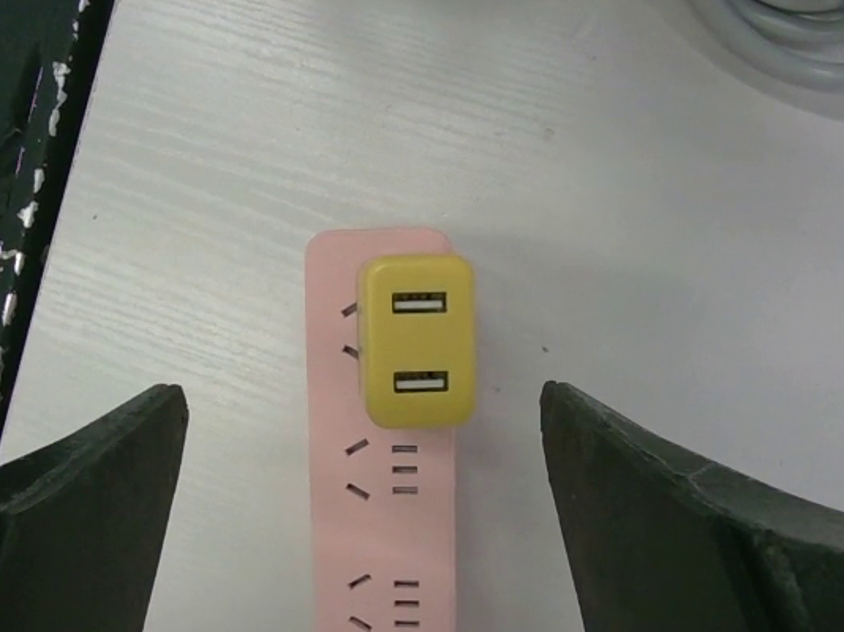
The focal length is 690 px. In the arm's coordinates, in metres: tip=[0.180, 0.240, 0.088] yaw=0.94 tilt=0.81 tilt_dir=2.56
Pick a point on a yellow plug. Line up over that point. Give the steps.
Yellow plug: at (413, 304)
Spot straight below the gripper: (360, 390)
Offset right in the picture ~ 0.012 m
Offset up in the picture ~ 0.020 m
Picture right, in the arm's axes = (cos(yaw), sin(yaw)) = (cos(0.94), sin(0.94)) = (0.590, 0.808)
Picture up, in the arm's axes = (-sin(yaw), cos(yaw)) = (-0.808, 0.590)
Move = offset right * picture right + offset up * picture up = 0.012 * (0.590, 0.808) + 0.020 * (-0.808, 0.590) = (-0.009, 0.021) m
Target = tip + move = (0.180, 0.240) + (-0.009, 0.021) = (0.171, 0.261) m
Length of the move = sqrt((-0.009)**2 + 0.021**2) = 0.023 m
Lined up before moving (within 0.02 m)? 0.023 >= 0.02, so no
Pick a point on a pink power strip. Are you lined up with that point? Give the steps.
Pink power strip: at (381, 470)
Spot straight below the gripper: (360, 390)
Offset right in the picture ~ 0.004 m
Offset up in the picture ~ -0.032 m
Picture right, in the arm's axes = (cos(yaw), sin(yaw)) = (cos(0.94), sin(0.94)) = (0.590, 0.808)
Picture up, in the arm's axes = (-sin(yaw), cos(yaw)) = (-0.808, 0.590)
Move = offset right * picture right + offset up * picture up = 0.004 * (0.590, 0.808) + (-0.032) * (-0.808, 0.590) = (0.028, -0.016) m
Target = tip + move = (0.180, 0.240) + (0.028, -0.016) = (0.208, 0.224) m
Length of the move = sqrt(0.028**2 + (-0.016)**2) = 0.032 m
Lined up (within 0.02 m)? 0.032 >= 0.02, so no
